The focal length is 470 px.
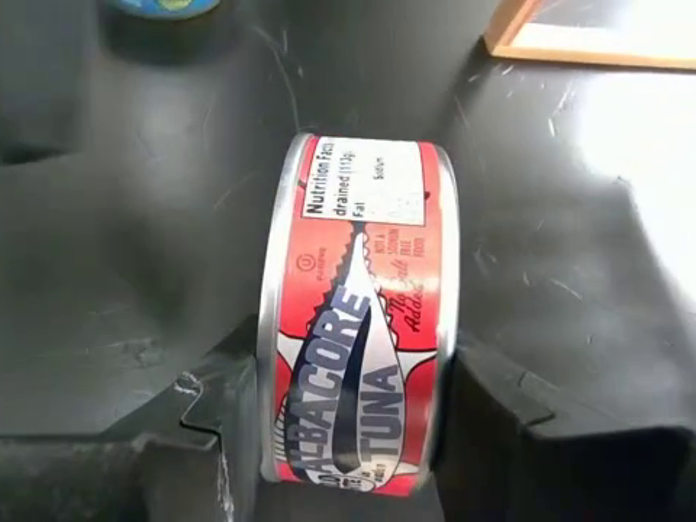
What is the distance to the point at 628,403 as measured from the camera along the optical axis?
225 millimetres

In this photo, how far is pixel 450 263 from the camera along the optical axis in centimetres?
9.0

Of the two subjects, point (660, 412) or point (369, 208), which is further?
point (660, 412)

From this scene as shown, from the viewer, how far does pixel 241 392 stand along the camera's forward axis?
0.232ft

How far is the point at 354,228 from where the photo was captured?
89 mm

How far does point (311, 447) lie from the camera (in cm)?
9.1

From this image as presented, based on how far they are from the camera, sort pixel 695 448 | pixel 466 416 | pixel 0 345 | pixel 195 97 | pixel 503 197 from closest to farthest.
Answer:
pixel 695 448, pixel 466 416, pixel 0 345, pixel 195 97, pixel 503 197

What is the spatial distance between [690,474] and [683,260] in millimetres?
276

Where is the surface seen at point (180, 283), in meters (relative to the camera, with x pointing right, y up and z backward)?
(-0.069, -0.009, -0.189)

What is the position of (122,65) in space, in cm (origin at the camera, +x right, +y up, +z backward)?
(-11.1, 9.7, -22.2)

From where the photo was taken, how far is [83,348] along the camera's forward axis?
169 mm

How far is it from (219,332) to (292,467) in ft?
0.329

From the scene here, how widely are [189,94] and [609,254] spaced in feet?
0.752

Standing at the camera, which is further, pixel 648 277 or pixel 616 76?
pixel 616 76

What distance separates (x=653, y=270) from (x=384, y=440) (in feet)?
0.754

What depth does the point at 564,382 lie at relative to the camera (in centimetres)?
22.0

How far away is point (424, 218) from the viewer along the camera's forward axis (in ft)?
0.301

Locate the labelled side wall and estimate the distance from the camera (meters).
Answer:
(357, 218), 0.090 meters
